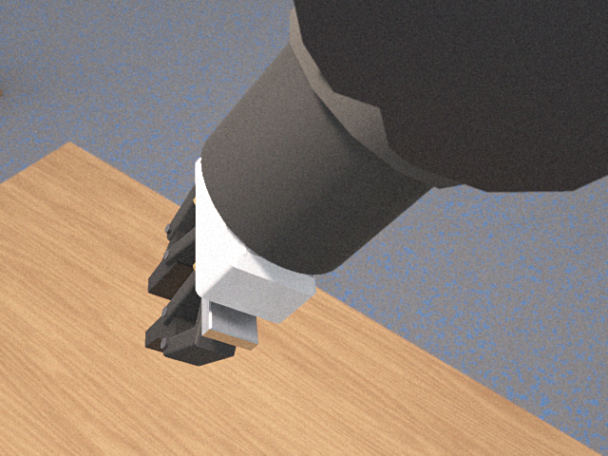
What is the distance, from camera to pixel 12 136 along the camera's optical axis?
7.384ft

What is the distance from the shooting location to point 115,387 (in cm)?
66.4

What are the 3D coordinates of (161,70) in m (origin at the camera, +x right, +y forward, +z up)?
(-0.479, 2.494, 0.527)

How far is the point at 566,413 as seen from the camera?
1.54m

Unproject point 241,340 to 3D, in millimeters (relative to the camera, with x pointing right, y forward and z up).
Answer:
(-23, 273, -41)

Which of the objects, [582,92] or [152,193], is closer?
[582,92]

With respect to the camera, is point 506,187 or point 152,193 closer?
point 506,187

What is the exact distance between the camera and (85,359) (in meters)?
0.69

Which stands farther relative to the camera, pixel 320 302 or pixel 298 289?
pixel 320 302

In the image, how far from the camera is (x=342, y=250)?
10.10 inches

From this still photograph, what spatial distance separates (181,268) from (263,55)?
231.0 centimetres

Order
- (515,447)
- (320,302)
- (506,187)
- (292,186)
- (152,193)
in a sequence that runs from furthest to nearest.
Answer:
1. (152,193)
2. (320,302)
3. (515,447)
4. (292,186)
5. (506,187)

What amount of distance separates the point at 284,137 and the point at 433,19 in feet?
0.22

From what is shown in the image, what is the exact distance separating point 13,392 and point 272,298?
0.48 meters

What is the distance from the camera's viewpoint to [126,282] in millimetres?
752

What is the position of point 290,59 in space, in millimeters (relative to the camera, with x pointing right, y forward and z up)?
(-4, 232, 53)

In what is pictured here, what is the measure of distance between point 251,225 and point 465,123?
85 millimetres

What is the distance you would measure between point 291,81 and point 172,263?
12.4cm

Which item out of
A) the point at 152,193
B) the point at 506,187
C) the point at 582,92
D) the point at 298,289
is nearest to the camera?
the point at 582,92

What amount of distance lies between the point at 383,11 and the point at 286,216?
0.259 ft

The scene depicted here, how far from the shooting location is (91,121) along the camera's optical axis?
90.50 inches

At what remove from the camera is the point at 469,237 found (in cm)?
191.2

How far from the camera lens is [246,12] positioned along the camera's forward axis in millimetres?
2763
